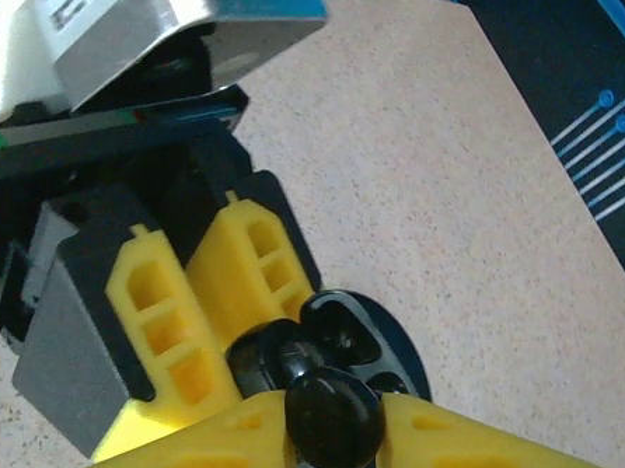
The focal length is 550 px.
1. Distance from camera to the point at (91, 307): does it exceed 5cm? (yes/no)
Yes.
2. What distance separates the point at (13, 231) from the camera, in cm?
13.0cm.
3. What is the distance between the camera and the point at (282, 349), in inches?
5.1in.
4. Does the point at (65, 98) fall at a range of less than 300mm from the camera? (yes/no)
Yes.
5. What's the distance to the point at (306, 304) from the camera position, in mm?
142mm.
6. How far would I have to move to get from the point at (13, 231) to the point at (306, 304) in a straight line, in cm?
7.2cm.
